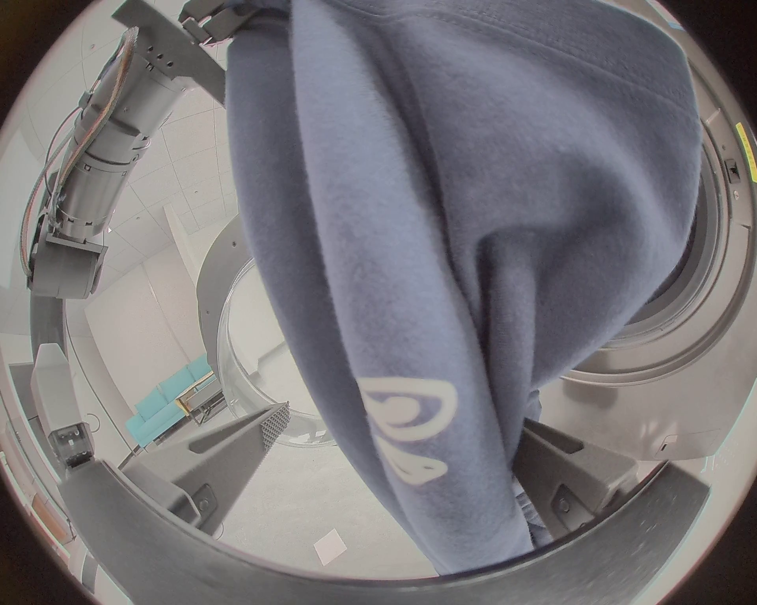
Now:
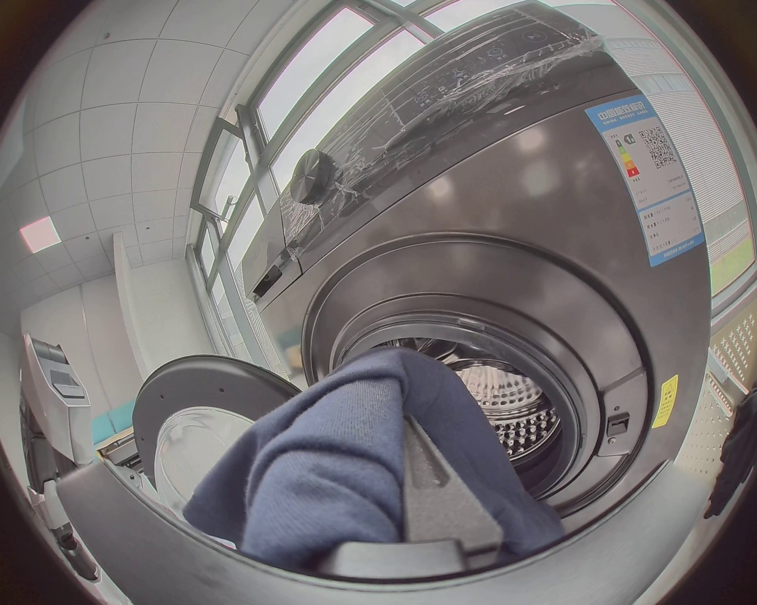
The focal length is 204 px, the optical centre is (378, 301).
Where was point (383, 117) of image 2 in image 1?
out of view
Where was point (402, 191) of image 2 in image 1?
out of view
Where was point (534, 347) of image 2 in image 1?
moved
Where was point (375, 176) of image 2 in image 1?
out of view
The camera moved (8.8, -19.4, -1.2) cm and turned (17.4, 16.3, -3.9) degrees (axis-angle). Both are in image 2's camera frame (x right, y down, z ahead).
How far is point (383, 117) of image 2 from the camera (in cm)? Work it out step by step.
In image 1: out of view, so can't triangulate
Depth: about 14.6 cm
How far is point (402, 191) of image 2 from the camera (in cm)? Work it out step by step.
In image 1: out of view, so can't triangulate
Depth: about 15.7 cm
